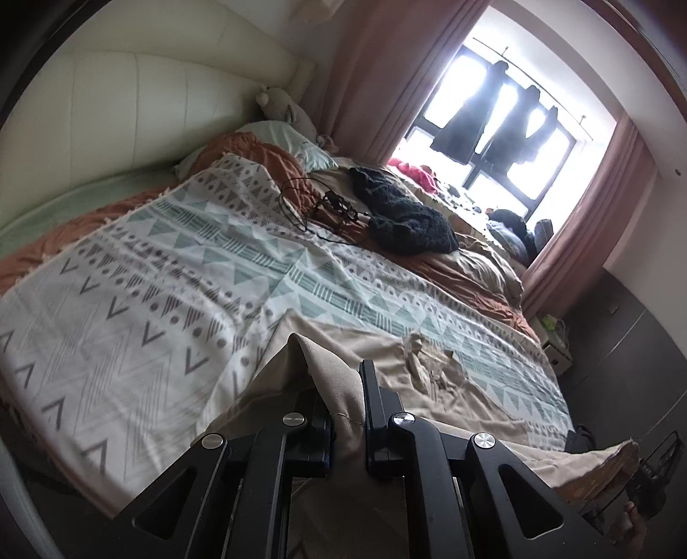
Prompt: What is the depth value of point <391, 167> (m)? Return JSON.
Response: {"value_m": 1.642}

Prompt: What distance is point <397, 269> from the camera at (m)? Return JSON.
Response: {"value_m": 0.848}

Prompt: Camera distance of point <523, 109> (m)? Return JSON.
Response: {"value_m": 1.373}

